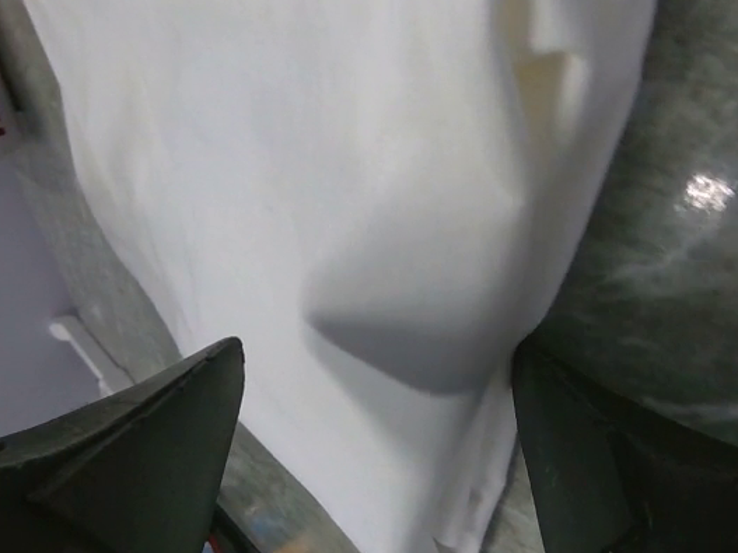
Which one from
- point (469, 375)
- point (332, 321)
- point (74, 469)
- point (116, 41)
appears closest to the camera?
point (74, 469)

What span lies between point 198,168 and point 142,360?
0.39m

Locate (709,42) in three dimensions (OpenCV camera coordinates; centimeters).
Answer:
(5.5, -3.8, 8.7)

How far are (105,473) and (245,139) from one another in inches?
4.15

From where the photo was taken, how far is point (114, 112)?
0.742 feet

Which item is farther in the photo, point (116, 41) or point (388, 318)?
point (116, 41)

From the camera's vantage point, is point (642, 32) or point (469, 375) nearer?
point (642, 32)

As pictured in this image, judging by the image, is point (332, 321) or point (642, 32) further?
point (332, 321)

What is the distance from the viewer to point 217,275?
8.22 inches

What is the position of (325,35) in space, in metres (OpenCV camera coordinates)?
(-0.009, -0.052, 0.120)

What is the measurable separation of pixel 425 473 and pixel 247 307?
86 mm

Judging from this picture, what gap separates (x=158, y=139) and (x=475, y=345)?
15.0cm

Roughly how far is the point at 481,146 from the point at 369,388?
0.08 m

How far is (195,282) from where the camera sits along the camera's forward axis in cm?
22.7

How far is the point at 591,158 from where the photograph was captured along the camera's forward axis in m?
0.10

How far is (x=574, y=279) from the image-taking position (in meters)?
0.12

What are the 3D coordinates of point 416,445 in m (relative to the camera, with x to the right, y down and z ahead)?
(0.013, 0.046, 0.150)

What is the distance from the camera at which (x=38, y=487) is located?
0.07m

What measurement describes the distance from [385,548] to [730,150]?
15.3 centimetres

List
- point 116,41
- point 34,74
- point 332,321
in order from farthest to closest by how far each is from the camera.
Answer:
point 34,74 > point 116,41 > point 332,321

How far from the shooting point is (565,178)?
9.9 cm

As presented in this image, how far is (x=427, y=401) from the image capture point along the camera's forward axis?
14.0cm

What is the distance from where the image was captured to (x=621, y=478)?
2.91 inches
